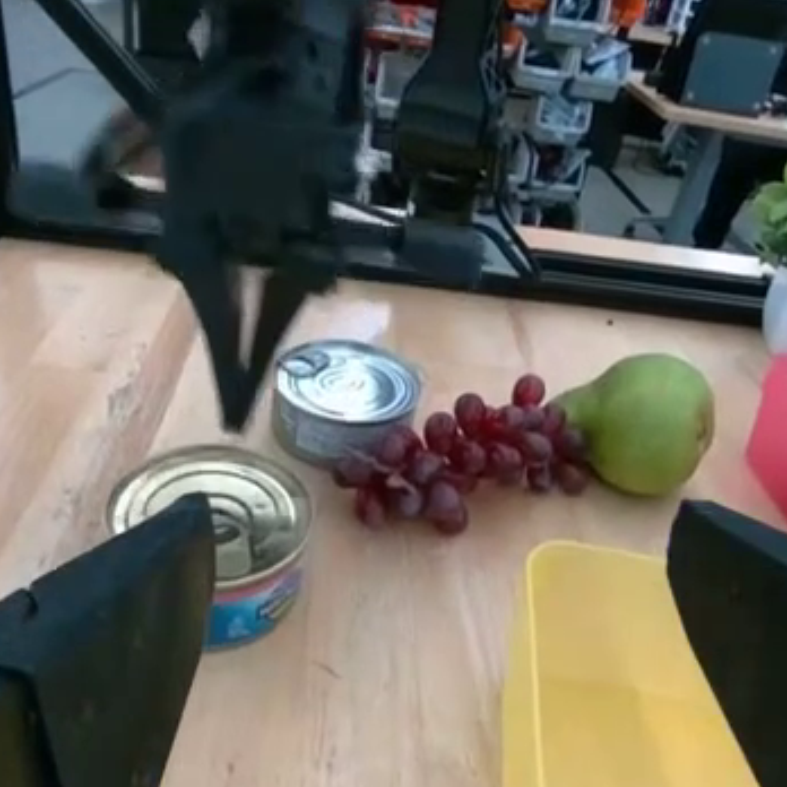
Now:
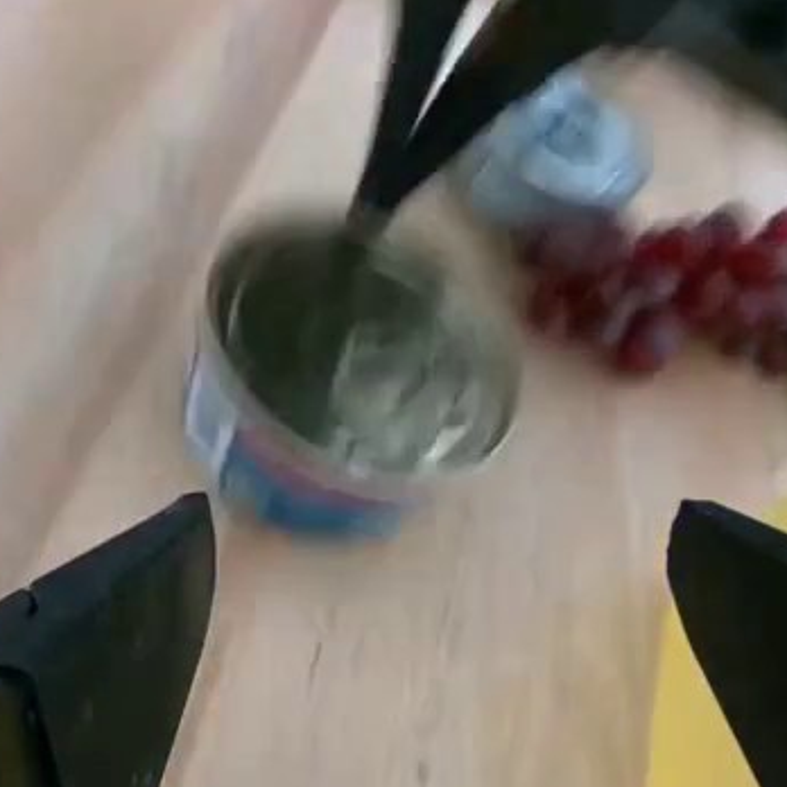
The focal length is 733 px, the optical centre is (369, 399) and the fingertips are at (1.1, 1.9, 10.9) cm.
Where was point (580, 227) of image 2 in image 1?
[372, 441]
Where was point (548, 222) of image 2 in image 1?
[350, 445]
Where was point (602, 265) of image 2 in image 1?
[390, 464]
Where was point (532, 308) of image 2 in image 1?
[357, 508]
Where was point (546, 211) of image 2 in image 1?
[347, 438]
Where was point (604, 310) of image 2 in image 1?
[402, 493]
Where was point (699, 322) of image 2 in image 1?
[479, 475]
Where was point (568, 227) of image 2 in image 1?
[363, 444]
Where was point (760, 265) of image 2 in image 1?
[501, 424]
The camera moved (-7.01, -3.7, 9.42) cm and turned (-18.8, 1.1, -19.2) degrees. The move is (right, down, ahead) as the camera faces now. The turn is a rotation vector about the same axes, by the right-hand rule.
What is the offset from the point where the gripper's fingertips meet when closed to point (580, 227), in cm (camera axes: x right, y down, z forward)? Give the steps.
Same point in image 1: (372, 441)
Lens distortion: small
With the camera's turn undone = (372, 441) rotated by (18.8, -1.1, 19.2) degrees = (385, 196)
Shift in x = 385 - 580 = -195 px
Pixels from centre = 385 - 369 = 16 px
Depth = (focal length × move right - pixels from centre × move ahead) / shift = (733 × (-7.01) - 16 × 9.42) / (-195) = (-5138.33 - 150.72) / (-195) = -5289.05 / (-195) = 27.1 cm
Right of the camera = (x - centre x) × depth / focal length = (580 - 369) × 27.1 / 733 = 7.8 cm
Down from the camera = (y - centre y) × depth / focal length = (227 - 399) × 27.1 / 733 = -6.4 cm
From the fingertips = (right, down, depth) - fingertips = (7.8, -6.4, 27.1) - (1.1, 1.9, 10.9) = (6.7, -8.3, 16.2) cm
Is that point where the fingertips would close? no
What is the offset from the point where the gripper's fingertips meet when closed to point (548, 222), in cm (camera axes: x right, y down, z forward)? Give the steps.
Same point in image 1: (350, 445)
Lens distortion: small
With the camera's turn undone = (350, 445) rotated by (18.8, -1.1, 19.2) degrees = (362, 193)
Shift in x = 362 - 548 = -186 px
Pixels from centre = 362 - 369 = -7 px
Depth = (focal length × move right - pixels from centre × move ahead) / shift = (733 × (-7.01) - (-7) × 9.42) / (-186) = (-5138.33 - (-65.94)) / (-186) = -5072.39 / (-186) = 27.3 cm
Right of the camera = (x - centre x) × depth / focal length = (548 - 369) × 27.3 / 733 = 6.7 cm
Down from the camera = (y - centre y) × depth / focal length = (222 - 399) × 27.3 / 733 = -6.6 cm
From the fingertips = (right, down, depth) - fingertips = (6.7, -6.6, 27.3) - (1.1, 1.9, 10.9) = (5.6, -8.5, 16.4) cm
Is that point where the fingertips would close? no
